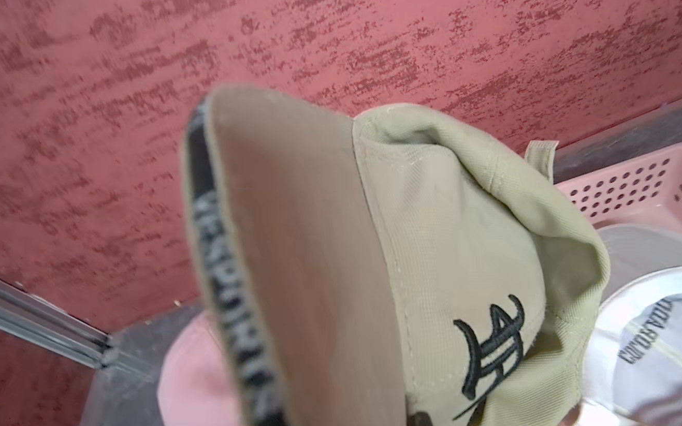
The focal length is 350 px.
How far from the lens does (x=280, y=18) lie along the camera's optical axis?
0.359 meters

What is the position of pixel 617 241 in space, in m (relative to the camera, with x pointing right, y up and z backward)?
(0.300, -0.029, -0.334)

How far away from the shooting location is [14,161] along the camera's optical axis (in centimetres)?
42.2

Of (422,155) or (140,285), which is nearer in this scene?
(422,155)

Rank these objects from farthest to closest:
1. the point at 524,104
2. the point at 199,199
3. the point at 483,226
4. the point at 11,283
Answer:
the point at 11,283, the point at 524,104, the point at 483,226, the point at 199,199

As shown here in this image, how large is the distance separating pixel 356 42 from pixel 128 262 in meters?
0.414

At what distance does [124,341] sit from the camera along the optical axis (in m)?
0.566

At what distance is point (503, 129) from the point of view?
476mm

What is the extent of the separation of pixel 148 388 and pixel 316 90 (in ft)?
1.370

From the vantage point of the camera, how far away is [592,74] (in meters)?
0.438

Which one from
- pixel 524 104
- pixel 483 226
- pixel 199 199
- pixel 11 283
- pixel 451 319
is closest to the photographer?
pixel 199 199

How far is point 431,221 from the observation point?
0.134 metres

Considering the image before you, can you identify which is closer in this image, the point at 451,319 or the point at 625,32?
the point at 451,319

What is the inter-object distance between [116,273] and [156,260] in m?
0.056

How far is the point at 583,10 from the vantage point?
1.261 ft

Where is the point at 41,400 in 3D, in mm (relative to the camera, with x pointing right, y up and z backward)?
(-392, -238, -528)

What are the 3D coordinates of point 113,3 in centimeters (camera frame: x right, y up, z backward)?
(-18.6, 16.3, -34.1)

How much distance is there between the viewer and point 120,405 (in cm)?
49.3

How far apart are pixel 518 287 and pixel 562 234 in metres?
0.041

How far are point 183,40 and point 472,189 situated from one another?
1.049 ft

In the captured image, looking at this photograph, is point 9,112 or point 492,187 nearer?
point 492,187

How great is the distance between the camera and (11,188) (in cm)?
44.1

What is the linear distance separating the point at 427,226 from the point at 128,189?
1.411 ft
